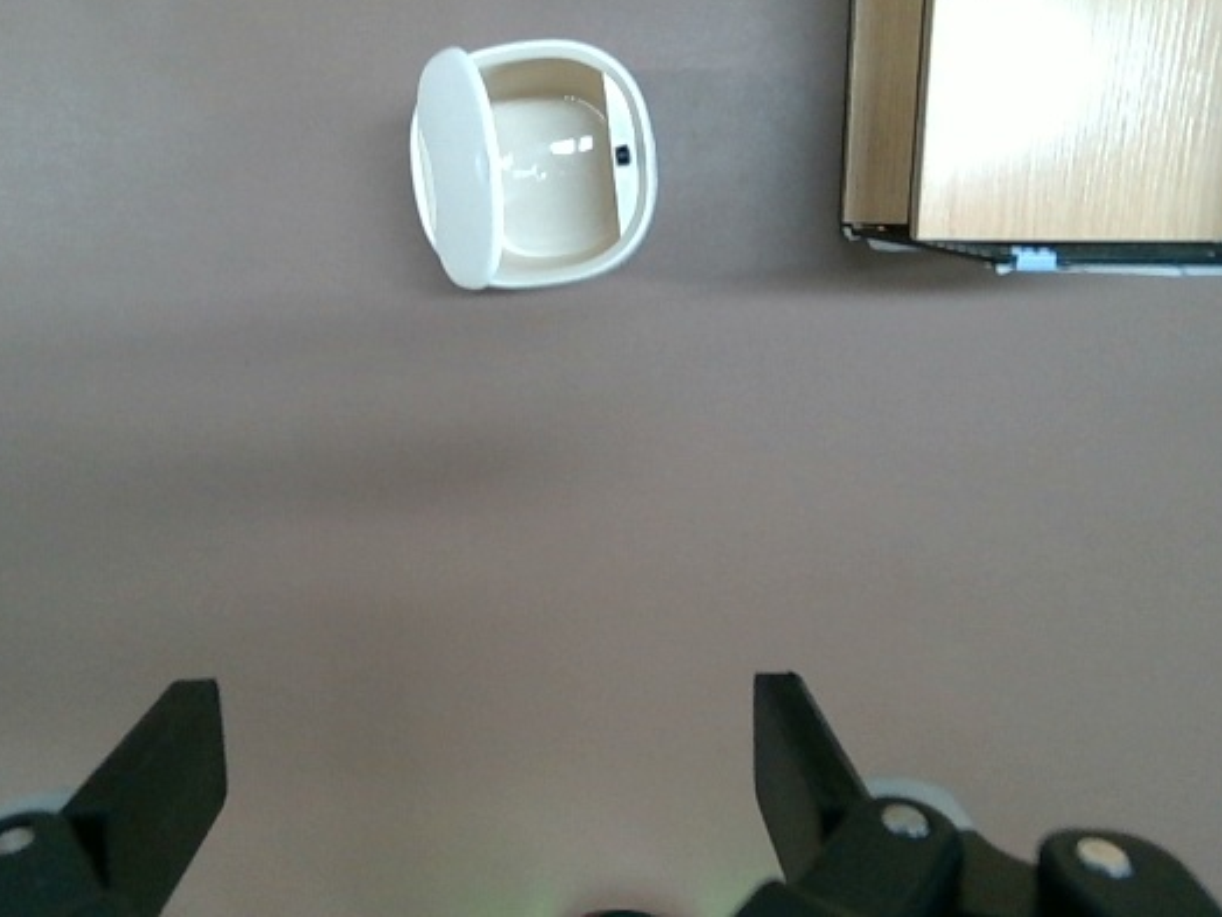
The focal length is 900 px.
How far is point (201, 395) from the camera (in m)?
0.665
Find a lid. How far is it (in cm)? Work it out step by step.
Pixel: (455, 166)
Edge pixels: (445, 50), (468, 287)
Span in pixels = √((468 − 445)² + (287 − 50)²) = 238 px
Physical span ≈ 11.6 cm
Distance = focal length × physical span / span in pixels = 900 × 11.6 / 238 = 43.9 cm
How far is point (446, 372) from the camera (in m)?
0.649
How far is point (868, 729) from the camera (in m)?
0.683
